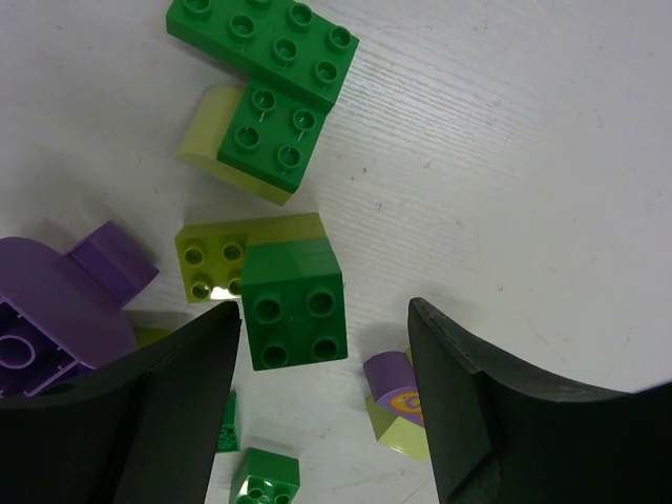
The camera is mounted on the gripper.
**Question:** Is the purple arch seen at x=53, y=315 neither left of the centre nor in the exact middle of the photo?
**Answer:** no

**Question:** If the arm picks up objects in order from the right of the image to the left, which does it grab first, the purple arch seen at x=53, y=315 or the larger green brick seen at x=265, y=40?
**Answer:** the larger green brick

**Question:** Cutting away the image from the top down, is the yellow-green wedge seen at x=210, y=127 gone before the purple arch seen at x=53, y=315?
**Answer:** yes

